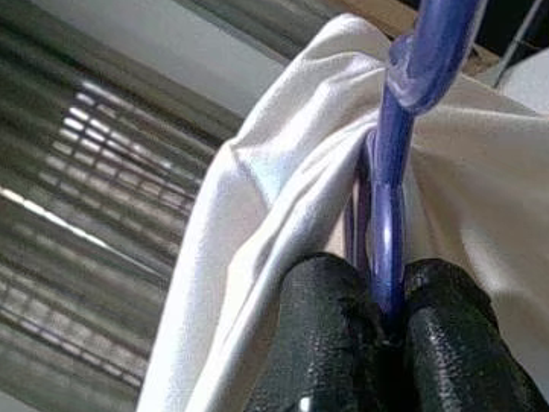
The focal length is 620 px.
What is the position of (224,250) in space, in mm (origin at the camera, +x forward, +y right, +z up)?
(143, -11, -10)

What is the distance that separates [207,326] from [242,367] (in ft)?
0.138

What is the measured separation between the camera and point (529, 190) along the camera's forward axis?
13.6cm

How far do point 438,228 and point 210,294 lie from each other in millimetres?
52

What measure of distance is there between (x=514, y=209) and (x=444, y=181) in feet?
0.063

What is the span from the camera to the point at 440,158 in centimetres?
12.9

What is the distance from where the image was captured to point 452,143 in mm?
133

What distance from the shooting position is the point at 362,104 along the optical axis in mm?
140

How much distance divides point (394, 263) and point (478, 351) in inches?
0.93

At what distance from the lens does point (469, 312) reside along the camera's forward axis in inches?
2.92

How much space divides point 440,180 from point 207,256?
56 millimetres

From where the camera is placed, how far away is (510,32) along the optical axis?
87.9 centimetres

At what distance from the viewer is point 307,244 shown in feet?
0.322

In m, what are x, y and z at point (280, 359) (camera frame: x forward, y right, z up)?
(0.068, 0.001, -0.017)

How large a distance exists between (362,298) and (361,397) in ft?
0.064

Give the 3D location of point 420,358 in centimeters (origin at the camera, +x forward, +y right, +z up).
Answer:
(6.9, 1.7, -1.8)

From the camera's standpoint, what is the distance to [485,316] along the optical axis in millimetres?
78

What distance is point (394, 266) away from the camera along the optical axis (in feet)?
0.285
